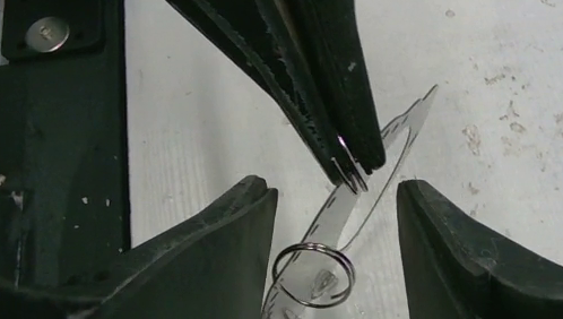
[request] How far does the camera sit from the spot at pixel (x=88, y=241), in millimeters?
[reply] 320 mm
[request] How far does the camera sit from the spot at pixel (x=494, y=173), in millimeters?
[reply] 305 mm
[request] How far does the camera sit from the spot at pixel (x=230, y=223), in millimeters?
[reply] 105 mm
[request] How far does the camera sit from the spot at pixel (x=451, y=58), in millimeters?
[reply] 336 mm
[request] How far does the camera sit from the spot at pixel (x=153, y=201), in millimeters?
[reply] 325 mm
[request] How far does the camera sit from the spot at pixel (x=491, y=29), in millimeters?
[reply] 341 mm
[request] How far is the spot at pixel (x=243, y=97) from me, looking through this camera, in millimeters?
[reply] 344 mm
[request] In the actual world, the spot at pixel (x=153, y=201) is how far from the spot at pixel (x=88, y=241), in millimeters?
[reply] 44 mm
